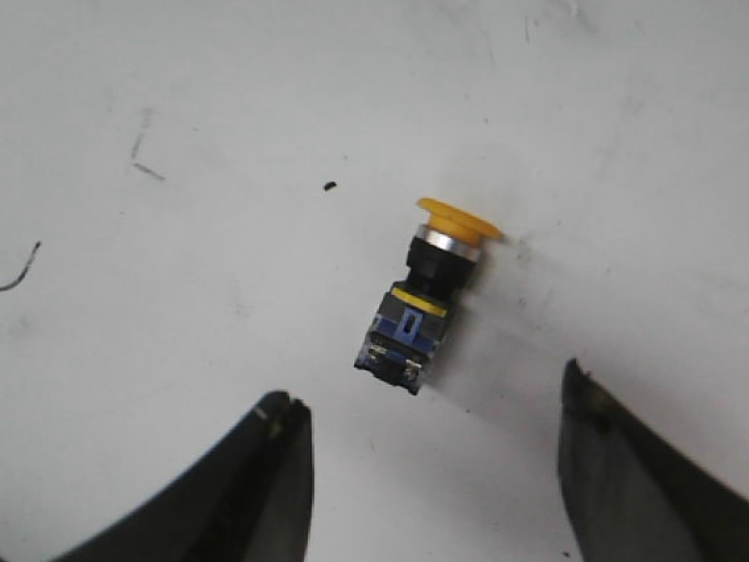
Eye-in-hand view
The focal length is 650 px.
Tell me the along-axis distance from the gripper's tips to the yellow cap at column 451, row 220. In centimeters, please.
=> About 15.1 centimeters.
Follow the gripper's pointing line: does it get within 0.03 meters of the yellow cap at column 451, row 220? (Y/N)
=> Y
